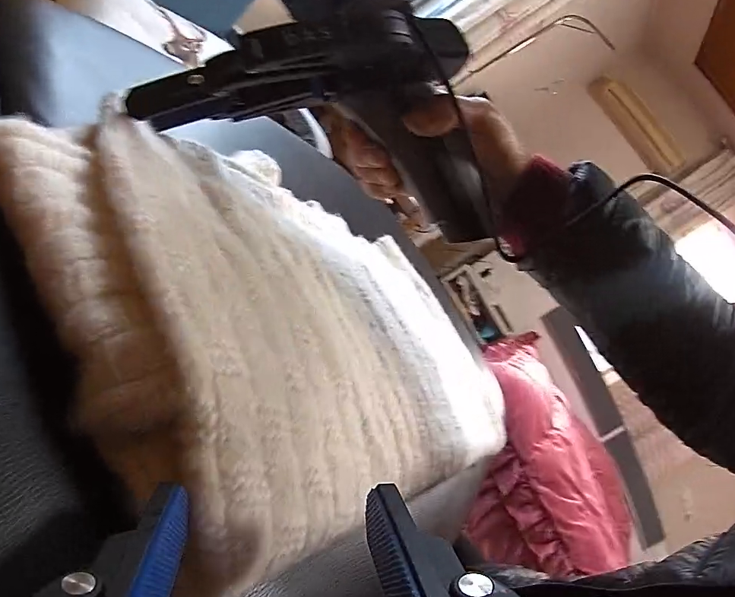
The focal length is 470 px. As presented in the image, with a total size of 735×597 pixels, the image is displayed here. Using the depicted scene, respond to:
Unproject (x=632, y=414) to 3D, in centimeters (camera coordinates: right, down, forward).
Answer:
(191.3, 72.1, 287.9)

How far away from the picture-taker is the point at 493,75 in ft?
7.858

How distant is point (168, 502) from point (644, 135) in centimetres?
369.2

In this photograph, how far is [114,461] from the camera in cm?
12.8

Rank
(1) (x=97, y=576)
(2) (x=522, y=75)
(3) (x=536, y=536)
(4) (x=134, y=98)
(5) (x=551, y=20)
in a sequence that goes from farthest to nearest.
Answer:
(2) (x=522, y=75), (5) (x=551, y=20), (3) (x=536, y=536), (4) (x=134, y=98), (1) (x=97, y=576)

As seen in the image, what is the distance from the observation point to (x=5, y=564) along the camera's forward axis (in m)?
0.080

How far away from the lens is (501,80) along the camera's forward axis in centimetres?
245.7

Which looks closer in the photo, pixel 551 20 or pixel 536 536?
pixel 536 536

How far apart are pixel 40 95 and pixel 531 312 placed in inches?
126.84

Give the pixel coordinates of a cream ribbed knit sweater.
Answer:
[246,322]

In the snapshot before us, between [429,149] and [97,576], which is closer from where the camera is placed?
[97,576]

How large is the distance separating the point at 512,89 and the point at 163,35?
2397 millimetres

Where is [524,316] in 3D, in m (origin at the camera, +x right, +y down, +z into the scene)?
(1.099, 0.098, 3.143)

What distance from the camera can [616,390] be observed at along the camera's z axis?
2.945 m

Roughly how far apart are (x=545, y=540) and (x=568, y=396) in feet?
6.845

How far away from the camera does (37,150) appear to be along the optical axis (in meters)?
0.156

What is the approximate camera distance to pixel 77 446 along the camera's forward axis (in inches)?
4.90

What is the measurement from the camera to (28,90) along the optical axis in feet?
0.704
